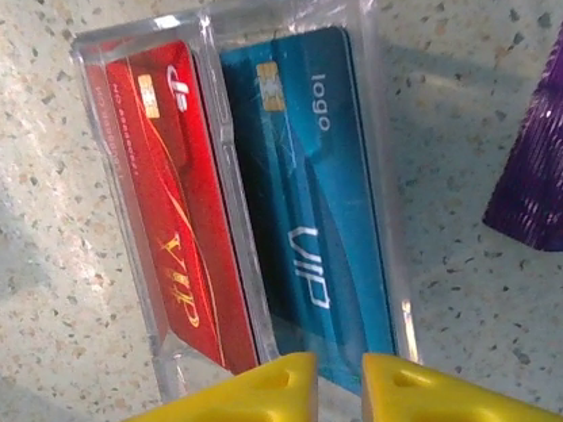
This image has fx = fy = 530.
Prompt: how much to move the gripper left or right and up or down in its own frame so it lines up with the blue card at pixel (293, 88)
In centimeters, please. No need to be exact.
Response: 1 centimeter left / 4 centimeters up

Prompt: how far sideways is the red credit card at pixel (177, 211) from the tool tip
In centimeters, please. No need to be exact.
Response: 4 centimeters left

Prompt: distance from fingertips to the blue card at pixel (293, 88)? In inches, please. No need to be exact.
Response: ~2 inches

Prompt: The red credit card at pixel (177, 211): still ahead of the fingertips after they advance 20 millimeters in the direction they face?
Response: yes

